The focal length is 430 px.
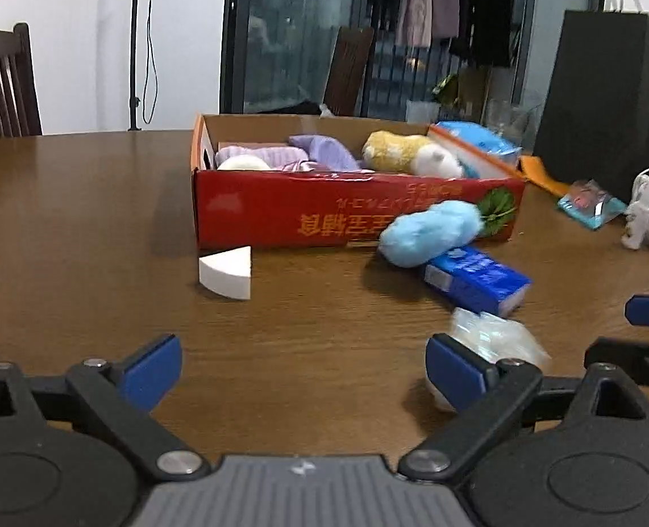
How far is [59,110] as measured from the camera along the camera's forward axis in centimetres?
122.9

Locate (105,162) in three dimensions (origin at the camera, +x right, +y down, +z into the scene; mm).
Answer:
(-295, -134, 510)

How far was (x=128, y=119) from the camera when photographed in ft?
5.67

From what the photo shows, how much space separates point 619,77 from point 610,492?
2.268ft

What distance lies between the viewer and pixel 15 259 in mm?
295

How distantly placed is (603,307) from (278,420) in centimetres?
30.7

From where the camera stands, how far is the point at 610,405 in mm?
77

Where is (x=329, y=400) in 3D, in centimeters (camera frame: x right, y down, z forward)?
(0.3, 7.6, 22.7)

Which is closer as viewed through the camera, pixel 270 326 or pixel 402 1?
pixel 270 326

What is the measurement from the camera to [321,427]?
0.691 feet

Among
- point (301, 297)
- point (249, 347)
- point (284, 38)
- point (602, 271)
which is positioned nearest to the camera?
point (249, 347)

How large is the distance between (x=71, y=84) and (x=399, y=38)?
8.335 ft

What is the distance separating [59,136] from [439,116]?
11.804 feet

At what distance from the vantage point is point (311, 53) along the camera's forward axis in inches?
76.70

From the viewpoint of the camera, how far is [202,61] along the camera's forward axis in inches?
66.17

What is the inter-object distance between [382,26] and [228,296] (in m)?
3.54

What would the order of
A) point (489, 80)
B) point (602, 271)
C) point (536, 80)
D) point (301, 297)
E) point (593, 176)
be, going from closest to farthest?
point (301, 297)
point (602, 271)
point (593, 176)
point (536, 80)
point (489, 80)

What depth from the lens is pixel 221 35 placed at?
1647mm

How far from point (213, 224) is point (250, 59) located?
1.82 meters

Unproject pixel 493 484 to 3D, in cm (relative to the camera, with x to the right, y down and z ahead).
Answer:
(2.5, 3.2, 5.2)

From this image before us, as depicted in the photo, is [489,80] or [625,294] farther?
[489,80]

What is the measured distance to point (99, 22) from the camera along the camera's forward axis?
145.3cm

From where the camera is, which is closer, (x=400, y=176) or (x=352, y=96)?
(x=400, y=176)
